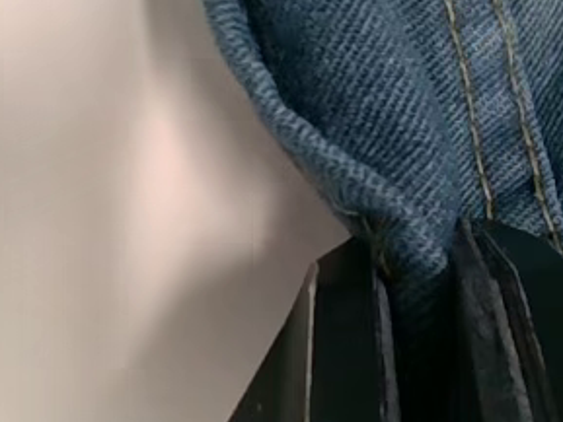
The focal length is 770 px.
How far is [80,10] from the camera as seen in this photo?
0.326ft

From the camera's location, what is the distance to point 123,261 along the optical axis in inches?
4.10

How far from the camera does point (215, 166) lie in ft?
0.333

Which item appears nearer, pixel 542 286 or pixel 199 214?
pixel 542 286

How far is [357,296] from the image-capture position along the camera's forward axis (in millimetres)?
73

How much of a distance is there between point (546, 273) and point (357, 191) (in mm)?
21

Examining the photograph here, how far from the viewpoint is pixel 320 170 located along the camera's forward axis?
8.3 cm

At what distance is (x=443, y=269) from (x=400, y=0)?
0.033 meters

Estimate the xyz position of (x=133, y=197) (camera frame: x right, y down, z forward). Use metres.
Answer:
(-0.019, -0.002, 0.103)

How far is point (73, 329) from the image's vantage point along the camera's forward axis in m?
0.105

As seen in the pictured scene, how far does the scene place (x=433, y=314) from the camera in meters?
0.079

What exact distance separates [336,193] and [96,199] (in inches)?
1.42

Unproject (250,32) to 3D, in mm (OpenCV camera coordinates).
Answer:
(-3, -21, 90)

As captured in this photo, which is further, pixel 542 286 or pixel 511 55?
pixel 511 55

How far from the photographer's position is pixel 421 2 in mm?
90

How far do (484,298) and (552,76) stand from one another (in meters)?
0.039

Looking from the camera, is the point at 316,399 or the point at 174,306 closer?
the point at 316,399

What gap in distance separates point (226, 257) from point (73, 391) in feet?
0.089

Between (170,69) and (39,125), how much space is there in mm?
18

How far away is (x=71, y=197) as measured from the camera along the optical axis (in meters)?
0.103

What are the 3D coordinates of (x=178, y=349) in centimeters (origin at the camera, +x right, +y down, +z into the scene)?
(-1.4, 1.9, 10.6)
